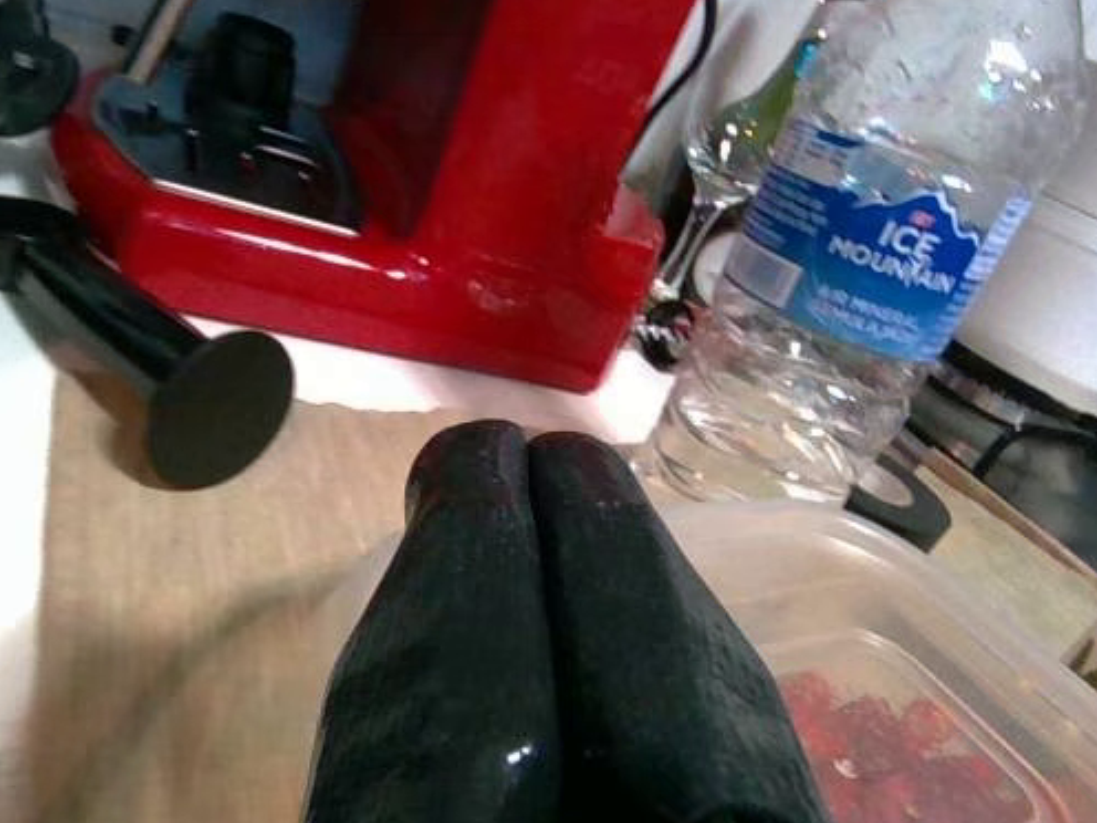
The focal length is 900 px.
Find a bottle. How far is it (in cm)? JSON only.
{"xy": [938, 107], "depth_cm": 21.1}
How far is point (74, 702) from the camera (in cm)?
17.7
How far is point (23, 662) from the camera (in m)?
0.182
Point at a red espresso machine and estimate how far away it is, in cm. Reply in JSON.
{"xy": [436, 213], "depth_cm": 33.9}
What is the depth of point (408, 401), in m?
0.333
